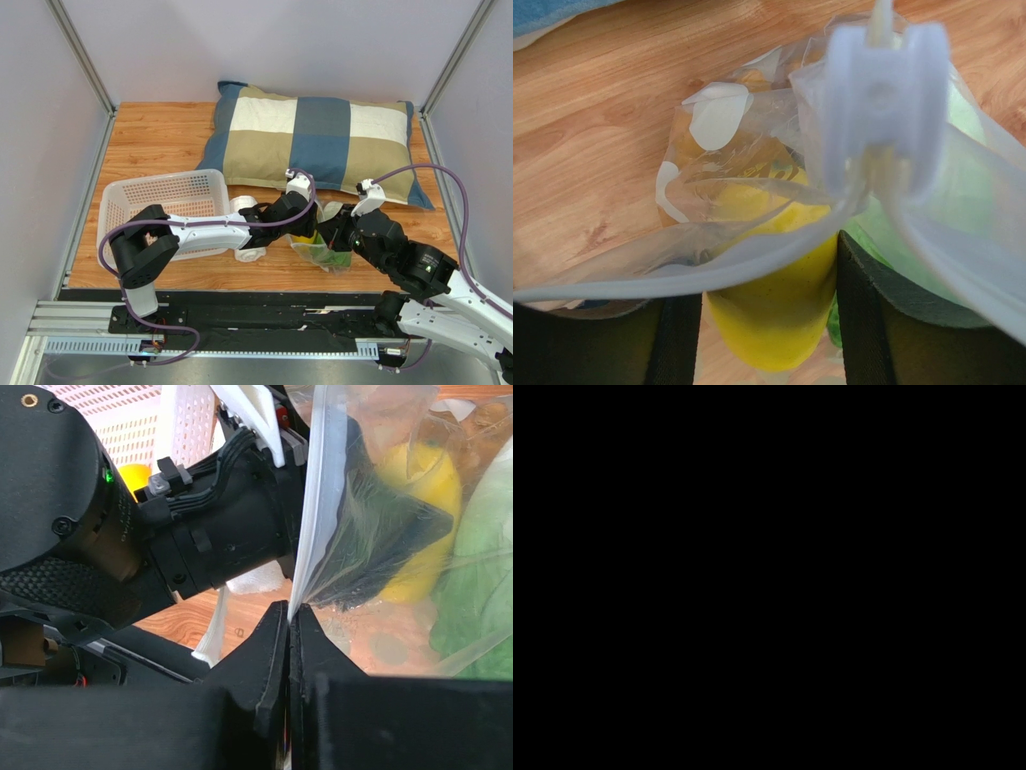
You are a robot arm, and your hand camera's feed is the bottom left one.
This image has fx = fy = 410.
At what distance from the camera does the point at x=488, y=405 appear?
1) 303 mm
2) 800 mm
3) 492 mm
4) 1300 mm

1

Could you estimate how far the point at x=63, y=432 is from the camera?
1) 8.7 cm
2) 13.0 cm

2

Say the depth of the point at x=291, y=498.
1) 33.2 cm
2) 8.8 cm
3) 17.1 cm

3

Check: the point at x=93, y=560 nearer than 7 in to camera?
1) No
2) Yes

2

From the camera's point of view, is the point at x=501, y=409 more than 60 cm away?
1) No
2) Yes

1

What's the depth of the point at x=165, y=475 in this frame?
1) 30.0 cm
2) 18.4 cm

2

